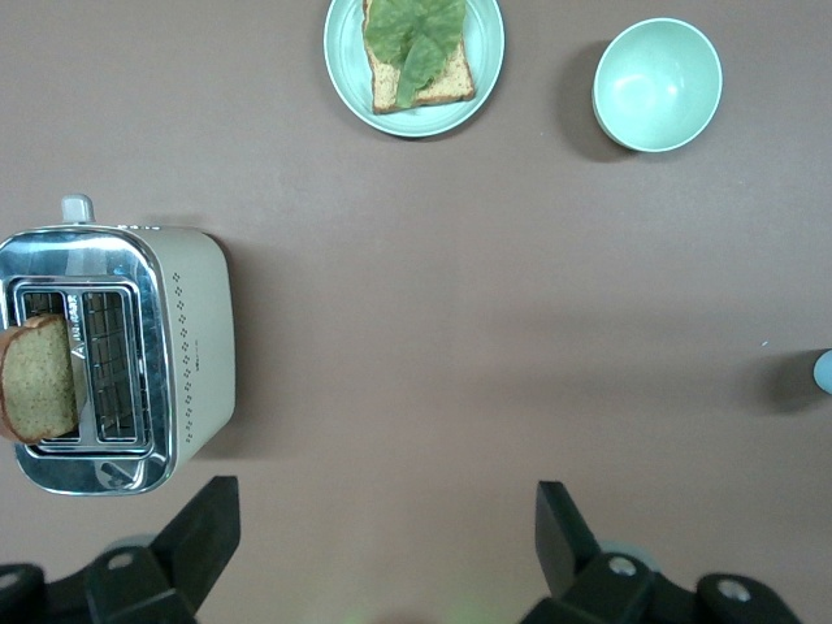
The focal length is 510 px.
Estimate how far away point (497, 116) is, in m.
0.584
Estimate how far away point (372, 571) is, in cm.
67.3
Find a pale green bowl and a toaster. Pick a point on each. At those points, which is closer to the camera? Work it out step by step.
Pale green bowl: at (657, 90), depth ≈ 56.6 cm
Toaster: at (139, 291), depth ≈ 43.7 cm
Compare the depths: 43.7 < 56.6
Closer: toaster
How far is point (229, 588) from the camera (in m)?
0.677
